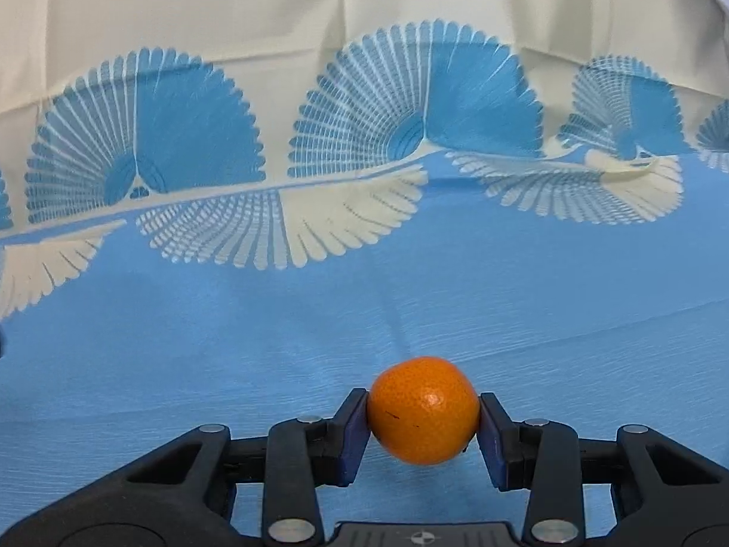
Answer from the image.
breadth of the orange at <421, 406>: 3.1 cm
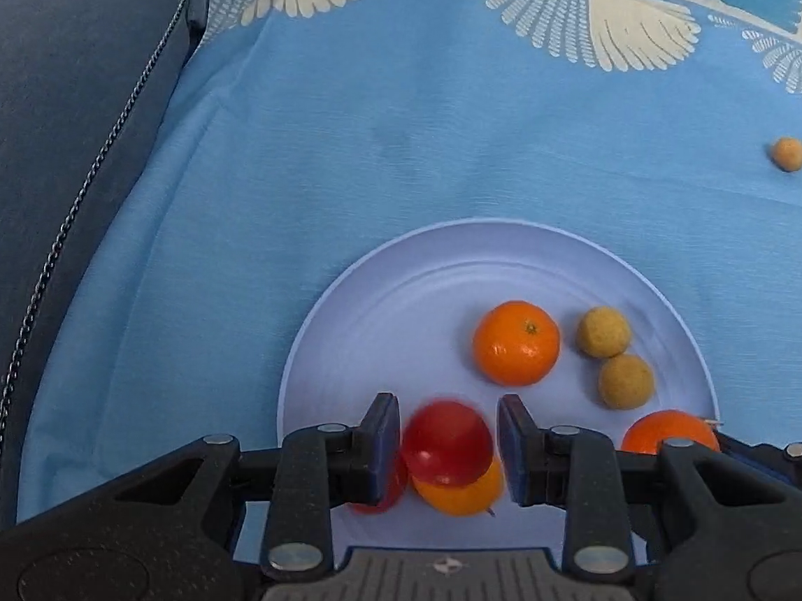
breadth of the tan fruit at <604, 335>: 2.6 cm
